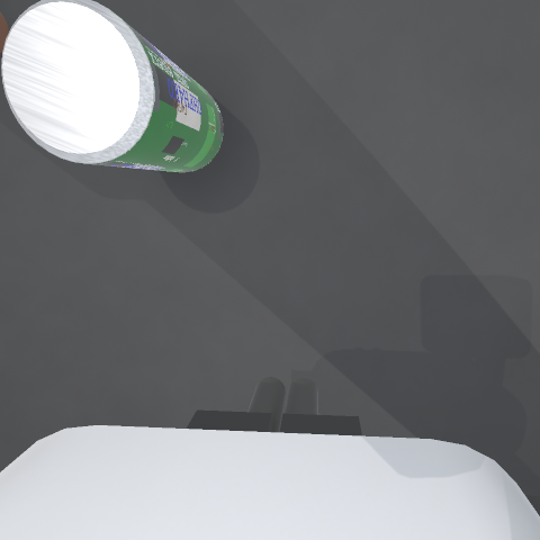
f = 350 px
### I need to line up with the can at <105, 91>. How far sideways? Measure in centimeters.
7.9 centimeters left

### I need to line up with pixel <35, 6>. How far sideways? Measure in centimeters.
10.4 centimeters left

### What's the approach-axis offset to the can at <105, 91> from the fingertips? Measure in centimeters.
Approx. 3.8 centimeters

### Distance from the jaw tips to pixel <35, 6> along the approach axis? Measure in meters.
Approx. 0.038 meters

